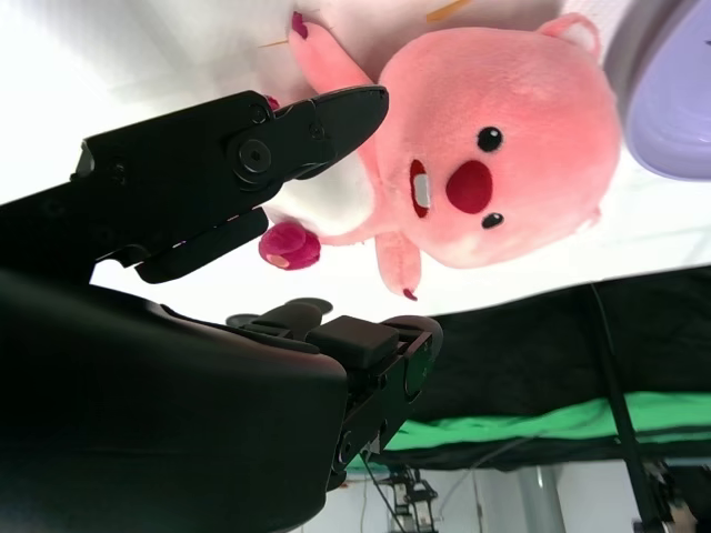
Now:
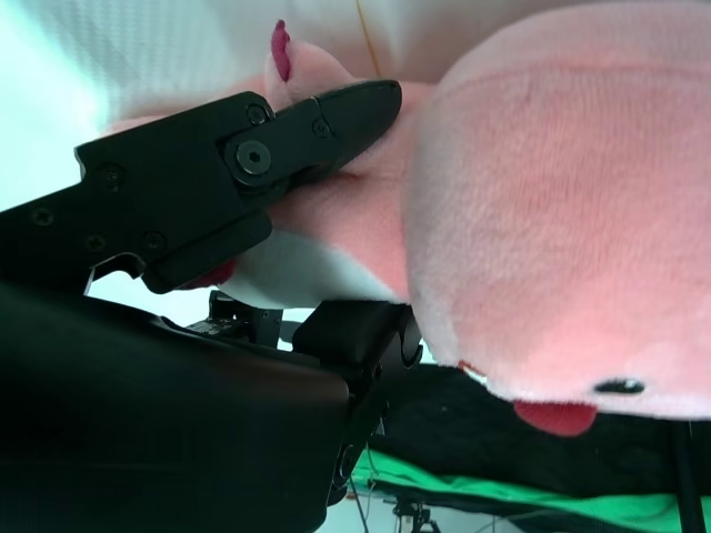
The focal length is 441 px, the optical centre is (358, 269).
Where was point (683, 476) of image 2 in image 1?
[609, 381]
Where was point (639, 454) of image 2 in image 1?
[577, 372]
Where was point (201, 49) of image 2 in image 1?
hidden
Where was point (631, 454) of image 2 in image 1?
[571, 373]
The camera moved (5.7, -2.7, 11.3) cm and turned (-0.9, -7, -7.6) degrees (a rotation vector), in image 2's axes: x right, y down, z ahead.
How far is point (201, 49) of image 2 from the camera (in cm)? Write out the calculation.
In image 1: hidden, so can't triangulate
Depth by eye ≈ 13.4 cm
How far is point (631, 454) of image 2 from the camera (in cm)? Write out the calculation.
In image 1: (571, 373)
Lens distortion: small
With the camera's turn undone = (571, 373) rotated by (0.9, 7, 7.6) degrees = (624, 405)
Shift in y = 405 - 454 = -49 px
Pixels from centre = 405 - 269 = 136 px
Depth = (focal length × move down - pixels from centre × move ahead) / shift = (441 × (-2.7) - 136 × 11.3) / (-49) = (-1190.7 - 1536.8) / (-49) = -2727.5 / (-49) = 55.7 cm
